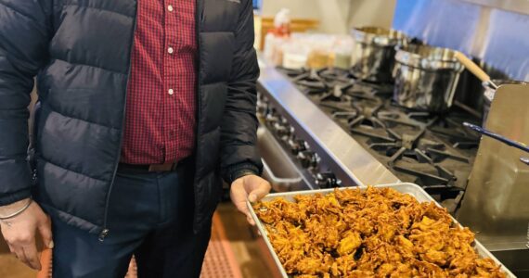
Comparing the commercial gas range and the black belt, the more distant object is the commercial gas range.
